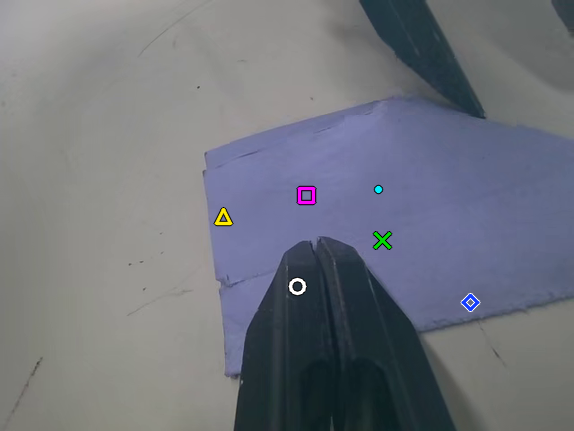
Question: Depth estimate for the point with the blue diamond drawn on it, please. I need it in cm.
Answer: From where the picture was taken, the point with the blue diamond drawn on it is about 8.7cm away.

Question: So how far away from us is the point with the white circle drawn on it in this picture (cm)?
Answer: The camera sees the point with the white circle drawn on it at a depth of 7.2cm.

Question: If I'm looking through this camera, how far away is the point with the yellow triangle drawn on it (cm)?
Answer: The z-distance from the camera to the point with the yellow triangle drawn on it is 12.1cm.

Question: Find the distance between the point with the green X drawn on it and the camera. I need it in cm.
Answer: The point with the green X drawn on it lies at roughly 10.3cm from the camera.

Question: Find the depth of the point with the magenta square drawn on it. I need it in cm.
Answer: Looking through the camera, the point with the magenta square drawn on it is about 11.7cm away.

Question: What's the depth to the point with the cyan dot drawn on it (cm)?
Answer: Looking through the camera, the point with the cyan dot drawn on it is about 11.2cm away.

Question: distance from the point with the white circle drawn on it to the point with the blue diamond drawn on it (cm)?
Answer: The segment joining the point with the white circle drawn on it and the point with the blue diamond drawn on it has a length of 4.7cm.

